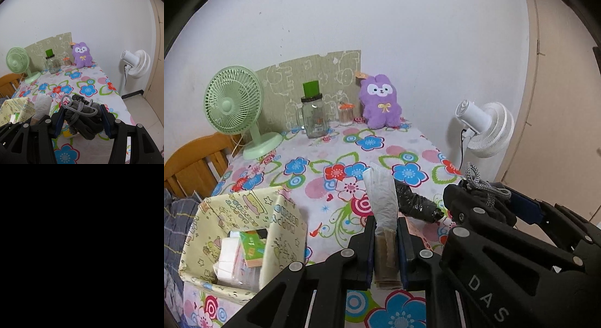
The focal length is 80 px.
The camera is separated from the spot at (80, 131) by 9 centimeters.
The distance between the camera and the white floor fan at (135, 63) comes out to 54 centimeters.
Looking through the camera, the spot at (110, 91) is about 33 centimeters away.
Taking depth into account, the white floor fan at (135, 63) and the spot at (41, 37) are 83 centimeters apart.
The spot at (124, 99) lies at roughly 110 centimeters from the camera.
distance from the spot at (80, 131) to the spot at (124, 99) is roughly 124 centimeters
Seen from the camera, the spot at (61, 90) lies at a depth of 38 centimeters.
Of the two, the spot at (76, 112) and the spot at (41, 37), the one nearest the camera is the spot at (76, 112).
